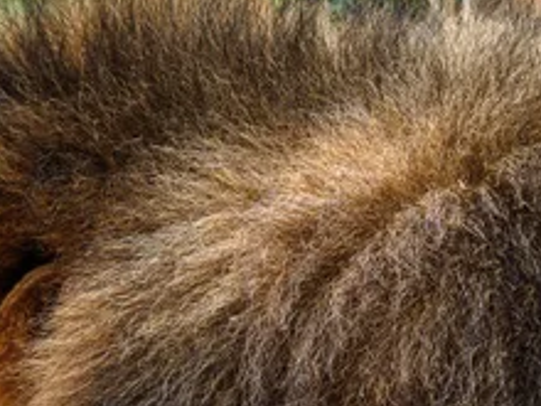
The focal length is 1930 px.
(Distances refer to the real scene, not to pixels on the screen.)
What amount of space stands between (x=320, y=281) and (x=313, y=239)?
0.07 meters

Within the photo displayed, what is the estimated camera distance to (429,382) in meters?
2.98

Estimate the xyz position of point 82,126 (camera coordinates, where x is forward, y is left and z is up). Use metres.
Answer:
(3.29, 0.32, 0.13)

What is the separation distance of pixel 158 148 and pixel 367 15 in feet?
1.64

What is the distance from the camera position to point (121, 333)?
3.17 m

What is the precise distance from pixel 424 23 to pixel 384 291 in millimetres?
632

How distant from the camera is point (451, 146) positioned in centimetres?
320

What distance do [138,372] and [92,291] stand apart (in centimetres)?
17

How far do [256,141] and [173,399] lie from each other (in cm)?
47

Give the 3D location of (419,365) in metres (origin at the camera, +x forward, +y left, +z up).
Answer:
(3.00, -0.23, -0.25)

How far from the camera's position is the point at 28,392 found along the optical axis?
3.35m

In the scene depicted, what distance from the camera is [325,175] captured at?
319 centimetres

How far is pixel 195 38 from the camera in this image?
3379 millimetres

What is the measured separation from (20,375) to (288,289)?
0.58 metres

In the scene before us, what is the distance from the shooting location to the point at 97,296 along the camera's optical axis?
3.21 meters

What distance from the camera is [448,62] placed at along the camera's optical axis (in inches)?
132

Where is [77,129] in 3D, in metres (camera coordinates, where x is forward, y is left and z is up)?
(3.29, 0.33, 0.13)

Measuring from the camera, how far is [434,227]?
309cm
